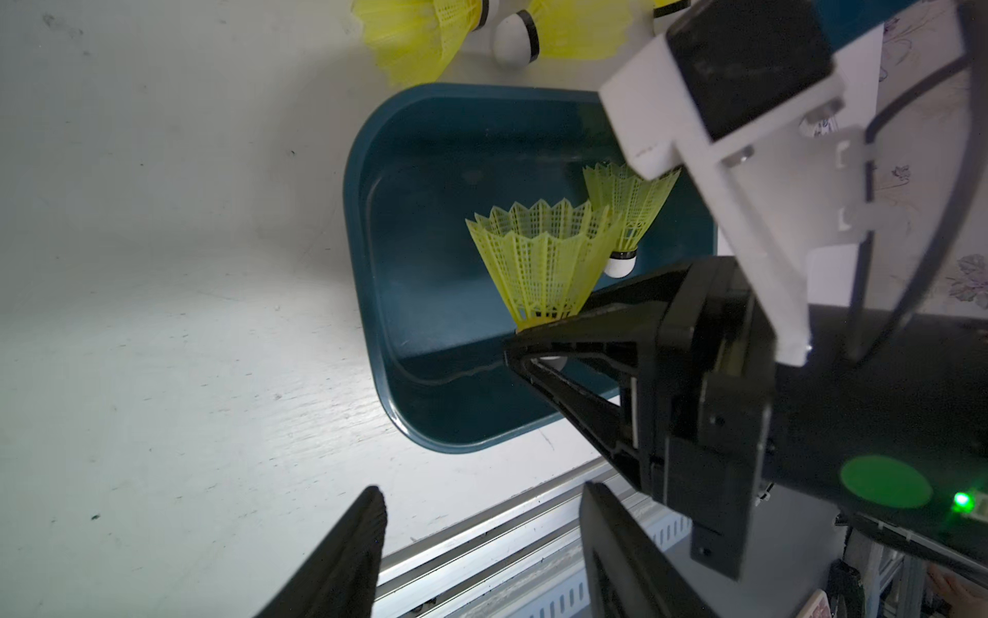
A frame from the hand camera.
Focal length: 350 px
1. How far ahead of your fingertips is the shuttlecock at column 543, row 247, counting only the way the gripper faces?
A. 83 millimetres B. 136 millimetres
A.
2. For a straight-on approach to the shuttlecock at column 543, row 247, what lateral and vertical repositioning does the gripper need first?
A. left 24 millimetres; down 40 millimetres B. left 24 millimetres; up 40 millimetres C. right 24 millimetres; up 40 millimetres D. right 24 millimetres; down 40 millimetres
C.
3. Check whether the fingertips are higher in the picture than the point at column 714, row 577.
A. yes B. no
A.
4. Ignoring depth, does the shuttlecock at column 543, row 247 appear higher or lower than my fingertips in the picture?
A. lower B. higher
B.
